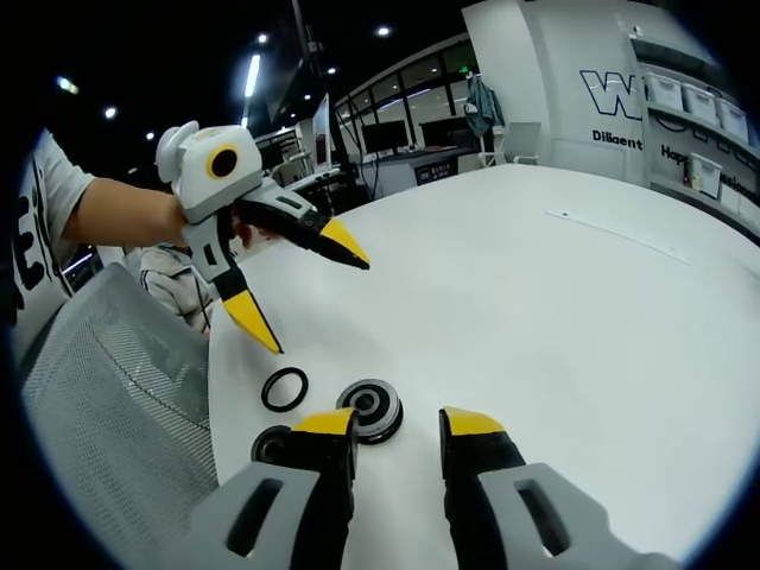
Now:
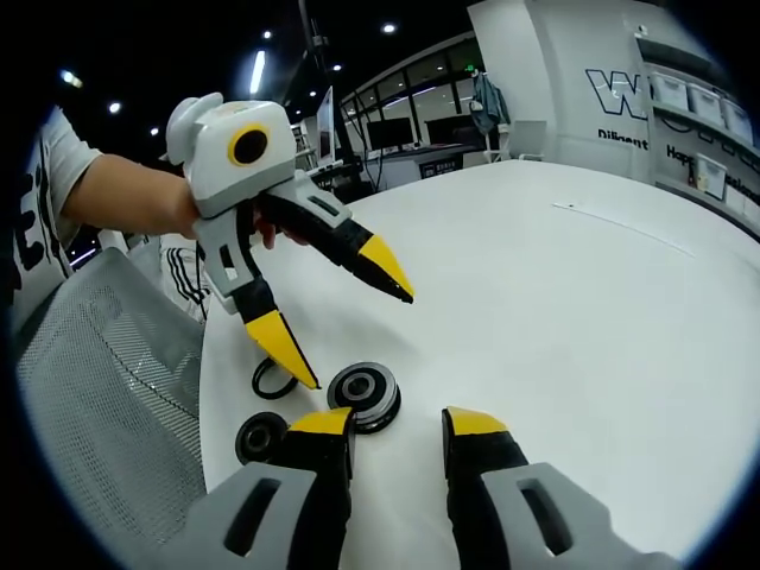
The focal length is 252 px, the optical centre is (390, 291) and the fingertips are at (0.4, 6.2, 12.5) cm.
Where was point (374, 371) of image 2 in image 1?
[378, 387]
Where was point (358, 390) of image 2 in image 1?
[364, 405]
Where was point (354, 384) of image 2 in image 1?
[361, 399]
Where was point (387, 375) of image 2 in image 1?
[390, 391]
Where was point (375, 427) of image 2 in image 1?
[379, 438]
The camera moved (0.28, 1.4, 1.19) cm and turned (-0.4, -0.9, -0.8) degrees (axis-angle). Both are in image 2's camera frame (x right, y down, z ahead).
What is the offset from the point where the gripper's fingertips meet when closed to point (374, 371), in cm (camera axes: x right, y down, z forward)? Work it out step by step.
In image 1: (378, 387)
Lens distortion: too large to triangulate
Depth ≈ 14.5 cm
Right of the camera = (x − centre x) × depth / focal length = (374 − 390) × 14.5 / 252 = -0.9 cm
Down from the camera = (y − centre y) × depth / focal length = (371 − 291) × 14.5 / 252 = 4.6 cm
Offset = (right, down, depth) − fingertips = (-0.9, 4.6, 14.5) − (0.4, 6.2, 12.5) = (-1.3, -1.6, 2.0) cm
Between the fingers? no
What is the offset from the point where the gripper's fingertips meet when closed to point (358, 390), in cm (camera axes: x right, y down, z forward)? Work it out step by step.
In image 1: (364, 405)
Lens distortion: too large to triangulate
Depth ≈ 13.6 cm
Right of the camera ≈ -1.9 cm
Down from the camera ≈ 5.6 cm
Offset = (right, down, depth) − fingertips = (-1.9, 5.6, 13.6) − (0.4, 6.2, 12.5) = (-2.3, -0.6, 1.1) cm
Between the fingers? maybe
